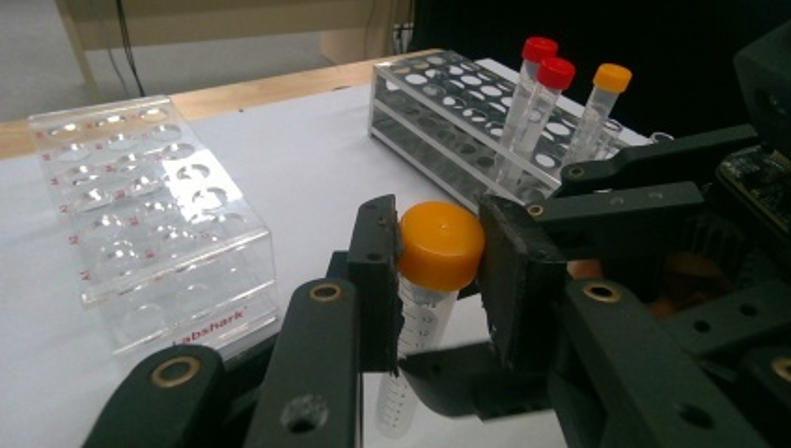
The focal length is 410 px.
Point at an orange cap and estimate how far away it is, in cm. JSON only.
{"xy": [441, 228], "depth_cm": 8.5}
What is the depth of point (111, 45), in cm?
125.3
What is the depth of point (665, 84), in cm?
92.5
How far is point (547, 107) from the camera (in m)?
0.258
